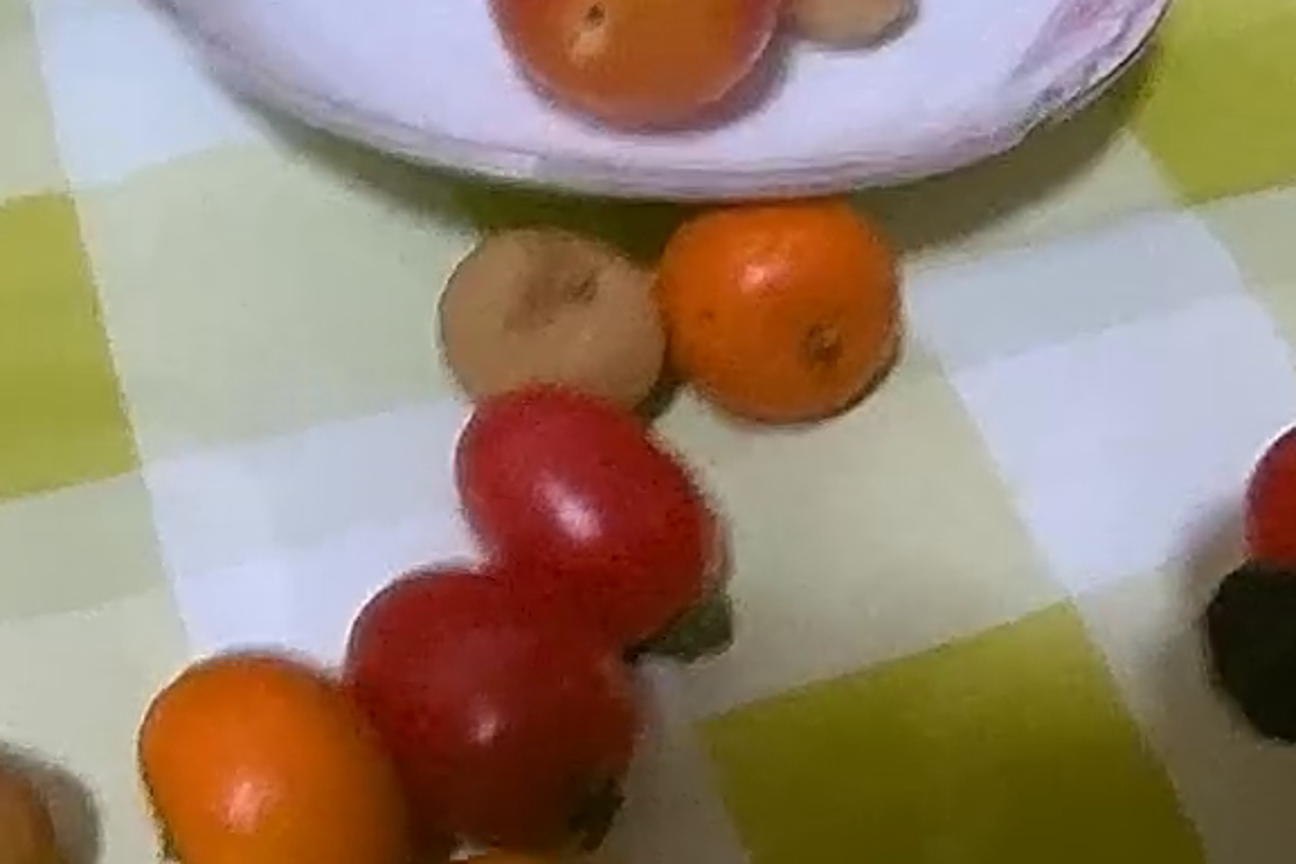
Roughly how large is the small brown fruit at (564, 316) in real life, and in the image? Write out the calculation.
Physical size ≈ 2.9 cm
Endpoints: (439, 307), (659, 324)
Apparent size = √((659 − 439)² + (324 − 307)²) = 221 px
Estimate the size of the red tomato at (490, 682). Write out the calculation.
Physical size ≈ 3.5 cm
Endpoints: (430, 570), (575, 840)
Apparent size = √((575 − 430)² + (840 − 570)²) = 306 px
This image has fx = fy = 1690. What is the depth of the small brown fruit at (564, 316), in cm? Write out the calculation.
Depth = focal length × physical size ÷ apparent size = 1690 × 2.9 ÷ 221 = 22.2 cm
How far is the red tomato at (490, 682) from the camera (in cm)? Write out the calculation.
Depth = focal length × physical size ÷ apparent size = 1690 × 3.5 ÷ 306 = 19.3 cm
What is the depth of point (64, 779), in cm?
20.3
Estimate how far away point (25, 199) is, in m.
0.253
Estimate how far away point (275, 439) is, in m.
0.231
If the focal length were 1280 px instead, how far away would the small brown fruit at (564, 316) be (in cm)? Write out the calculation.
Depth = focal length × physical size ÷ apparent size = 1280 × 2.9 ÷ 221 = 16.8 cm
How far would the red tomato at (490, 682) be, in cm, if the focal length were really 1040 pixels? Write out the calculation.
Depth = focal length × physical size ÷ apparent size = 1040 × 3.5 ÷ 306 = 11.9 cm
